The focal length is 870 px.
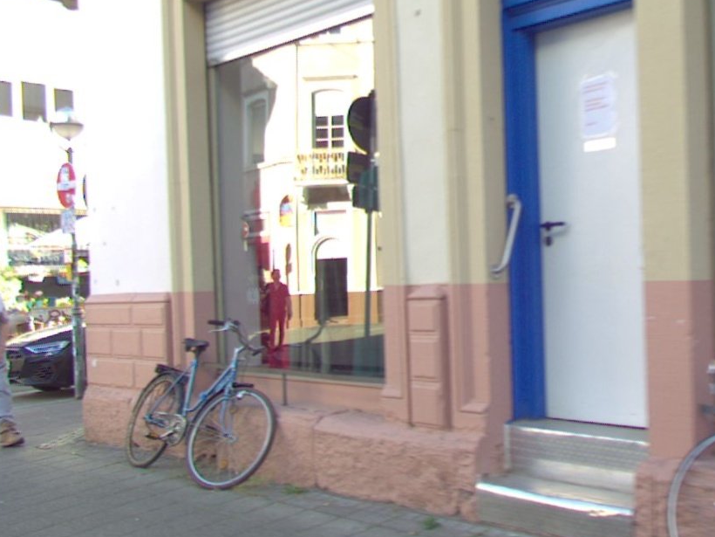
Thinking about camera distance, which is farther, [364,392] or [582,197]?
[364,392]

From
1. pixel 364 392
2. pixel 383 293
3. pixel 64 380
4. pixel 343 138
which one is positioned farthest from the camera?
pixel 64 380

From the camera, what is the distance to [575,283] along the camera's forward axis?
4.54 m

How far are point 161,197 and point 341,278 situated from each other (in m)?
1.61

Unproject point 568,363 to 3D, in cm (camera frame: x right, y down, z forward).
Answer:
(114, 50, 461)

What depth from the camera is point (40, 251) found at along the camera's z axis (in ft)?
72.1

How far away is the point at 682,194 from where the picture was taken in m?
3.63

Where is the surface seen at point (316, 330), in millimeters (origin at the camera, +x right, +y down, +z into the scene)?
(-285, 447, 6575)

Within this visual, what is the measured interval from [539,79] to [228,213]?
3161 mm

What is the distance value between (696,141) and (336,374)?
9.04 feet

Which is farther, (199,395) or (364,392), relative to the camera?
(199,395)

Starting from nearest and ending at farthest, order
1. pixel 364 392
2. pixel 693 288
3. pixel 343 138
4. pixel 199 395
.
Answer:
pixel 693 288
pixel 364 392
pixel 199 395
pixel 343 138

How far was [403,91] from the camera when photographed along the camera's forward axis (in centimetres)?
494

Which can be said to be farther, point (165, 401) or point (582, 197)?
point (165, 401)

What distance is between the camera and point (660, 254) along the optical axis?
4148mm

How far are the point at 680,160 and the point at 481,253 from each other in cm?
123

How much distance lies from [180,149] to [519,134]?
10.3ft

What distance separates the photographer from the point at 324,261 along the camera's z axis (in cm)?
653

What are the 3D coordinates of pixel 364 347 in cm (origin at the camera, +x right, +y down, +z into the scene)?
(6, 55, 624)

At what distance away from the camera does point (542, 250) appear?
185 inches

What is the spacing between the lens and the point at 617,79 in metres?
4.34

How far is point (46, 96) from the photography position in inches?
1008

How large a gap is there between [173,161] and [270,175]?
2.88ft
